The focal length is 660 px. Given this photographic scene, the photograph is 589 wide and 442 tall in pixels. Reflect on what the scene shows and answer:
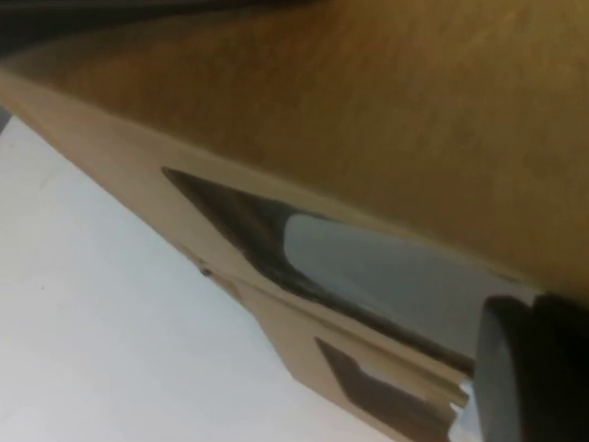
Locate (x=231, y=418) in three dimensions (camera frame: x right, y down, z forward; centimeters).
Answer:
(-3.9, 12.4, 41.5)

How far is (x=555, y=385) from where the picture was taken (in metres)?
0.072

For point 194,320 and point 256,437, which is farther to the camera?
point 194,320

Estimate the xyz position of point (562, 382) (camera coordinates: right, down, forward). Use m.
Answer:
(0.029, 0.017, 0.073)

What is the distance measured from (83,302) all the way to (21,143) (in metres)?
0.226

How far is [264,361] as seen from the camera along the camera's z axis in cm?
42.7

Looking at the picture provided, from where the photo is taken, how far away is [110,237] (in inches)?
21.19

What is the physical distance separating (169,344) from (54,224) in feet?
0.608

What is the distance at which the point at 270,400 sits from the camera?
16.18 inches

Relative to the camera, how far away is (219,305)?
462 millimetres

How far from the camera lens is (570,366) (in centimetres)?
7.9

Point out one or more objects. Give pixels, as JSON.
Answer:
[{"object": "shoe box", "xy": [428, 92]}]

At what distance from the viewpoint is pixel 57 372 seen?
0.489 meters

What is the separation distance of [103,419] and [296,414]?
143 mm

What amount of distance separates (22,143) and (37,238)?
132 millimetres

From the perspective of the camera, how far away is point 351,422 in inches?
15.11

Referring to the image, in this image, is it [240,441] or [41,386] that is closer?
[240,441]

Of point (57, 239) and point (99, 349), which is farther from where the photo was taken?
point (57, 239)
